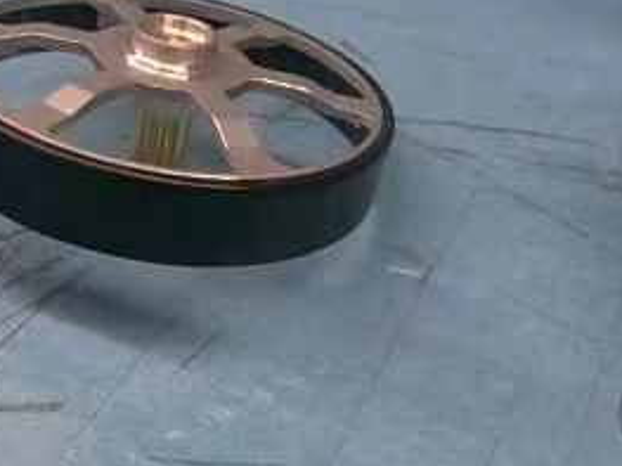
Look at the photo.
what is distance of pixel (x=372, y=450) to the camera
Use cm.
About 14.4 cm
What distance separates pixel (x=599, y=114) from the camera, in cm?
About 21.0 cm
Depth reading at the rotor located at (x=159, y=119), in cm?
About 18.4 cm
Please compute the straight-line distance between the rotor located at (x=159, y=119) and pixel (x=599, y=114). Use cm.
About 9.4 cm
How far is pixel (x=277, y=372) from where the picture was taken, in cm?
About 15.4 cm
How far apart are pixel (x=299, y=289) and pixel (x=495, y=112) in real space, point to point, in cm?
About 6.9 cm
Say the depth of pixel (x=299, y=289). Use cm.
About 16.9 cm
